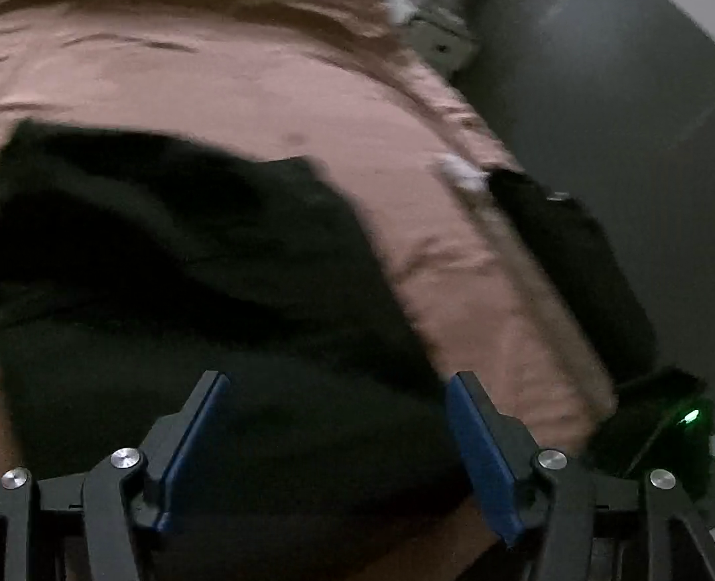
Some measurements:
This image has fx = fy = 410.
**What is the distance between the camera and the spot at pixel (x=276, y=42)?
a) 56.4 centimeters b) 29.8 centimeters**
a) 56.4 centimeters

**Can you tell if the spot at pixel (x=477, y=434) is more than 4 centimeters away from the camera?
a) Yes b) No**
a) Yes

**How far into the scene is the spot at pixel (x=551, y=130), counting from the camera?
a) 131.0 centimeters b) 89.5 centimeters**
a) 131.0 centimeters

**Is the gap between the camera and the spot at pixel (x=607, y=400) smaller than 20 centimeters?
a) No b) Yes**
a) No

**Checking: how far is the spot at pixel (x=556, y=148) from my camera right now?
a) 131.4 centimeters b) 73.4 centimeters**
a) 131.4 centimeters

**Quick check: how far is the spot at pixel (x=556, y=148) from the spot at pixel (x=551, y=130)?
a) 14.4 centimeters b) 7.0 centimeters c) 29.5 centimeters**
b) 7.0 centimeters

